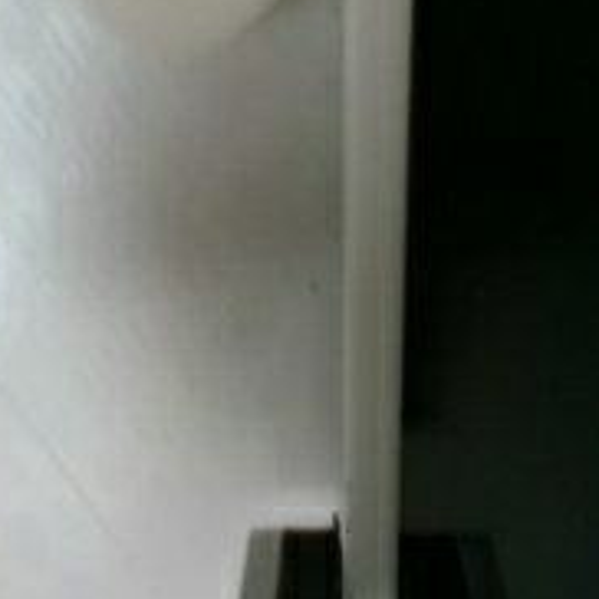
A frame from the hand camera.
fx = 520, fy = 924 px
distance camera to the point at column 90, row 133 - 3.7 inches
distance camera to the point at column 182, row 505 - 4.3 inches
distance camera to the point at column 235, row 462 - 4.2 inches
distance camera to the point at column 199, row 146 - 3.7 inches
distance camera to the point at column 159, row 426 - 4.2 inches
